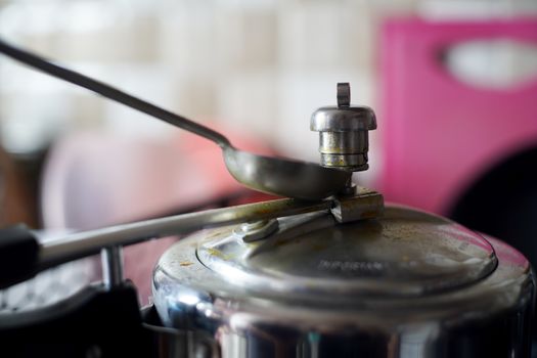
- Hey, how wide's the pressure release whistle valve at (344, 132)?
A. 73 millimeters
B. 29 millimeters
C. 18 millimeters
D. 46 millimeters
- B. 29 millimeters
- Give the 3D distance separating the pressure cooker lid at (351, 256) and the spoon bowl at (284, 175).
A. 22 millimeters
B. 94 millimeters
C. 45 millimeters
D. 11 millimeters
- C. 45 millimeters
